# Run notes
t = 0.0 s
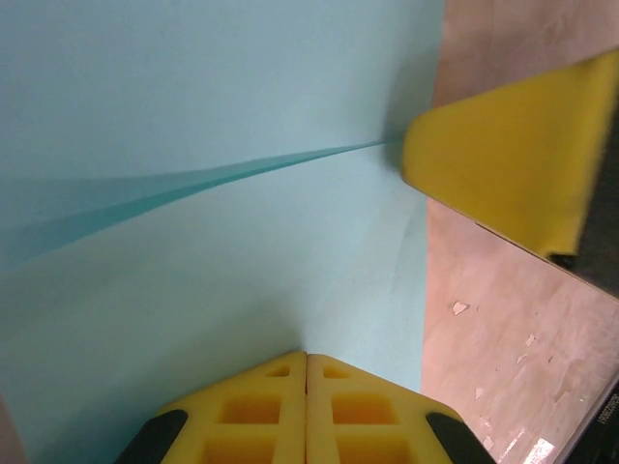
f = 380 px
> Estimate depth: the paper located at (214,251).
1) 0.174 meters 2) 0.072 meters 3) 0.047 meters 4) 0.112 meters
2
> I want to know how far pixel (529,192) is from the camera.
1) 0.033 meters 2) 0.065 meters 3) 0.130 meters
2
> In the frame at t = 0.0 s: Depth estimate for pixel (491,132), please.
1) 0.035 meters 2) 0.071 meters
2
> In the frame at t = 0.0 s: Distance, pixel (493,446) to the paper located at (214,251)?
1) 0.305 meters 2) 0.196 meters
2
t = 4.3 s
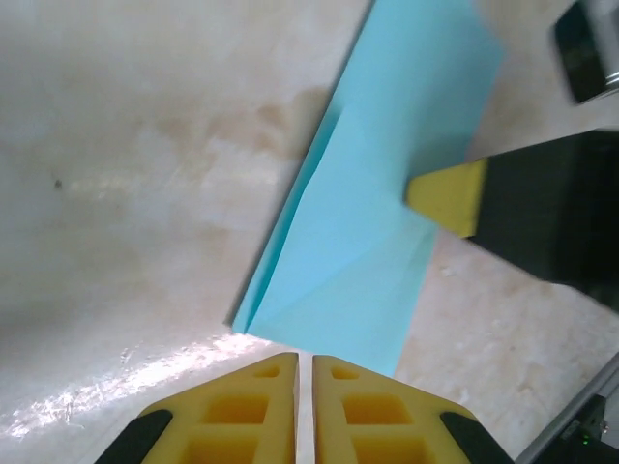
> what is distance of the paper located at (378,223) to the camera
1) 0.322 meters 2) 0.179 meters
2
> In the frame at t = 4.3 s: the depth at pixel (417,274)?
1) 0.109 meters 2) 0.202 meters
2
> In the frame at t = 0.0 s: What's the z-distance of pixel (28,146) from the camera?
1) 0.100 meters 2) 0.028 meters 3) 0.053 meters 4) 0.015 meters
3
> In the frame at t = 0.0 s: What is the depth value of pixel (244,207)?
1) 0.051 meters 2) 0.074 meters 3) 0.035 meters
2
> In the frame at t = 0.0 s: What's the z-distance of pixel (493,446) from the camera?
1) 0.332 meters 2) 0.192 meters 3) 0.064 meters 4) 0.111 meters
2
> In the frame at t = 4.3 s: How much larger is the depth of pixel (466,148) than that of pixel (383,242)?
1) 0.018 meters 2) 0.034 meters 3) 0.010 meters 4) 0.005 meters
2
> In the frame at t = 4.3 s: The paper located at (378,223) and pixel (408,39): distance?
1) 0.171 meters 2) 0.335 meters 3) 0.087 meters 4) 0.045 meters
3
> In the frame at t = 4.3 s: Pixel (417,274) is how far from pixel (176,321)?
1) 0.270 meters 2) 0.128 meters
2
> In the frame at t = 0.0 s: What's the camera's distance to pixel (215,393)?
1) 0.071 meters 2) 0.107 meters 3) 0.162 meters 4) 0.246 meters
1
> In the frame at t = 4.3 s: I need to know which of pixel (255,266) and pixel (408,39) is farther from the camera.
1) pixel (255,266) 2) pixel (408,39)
2
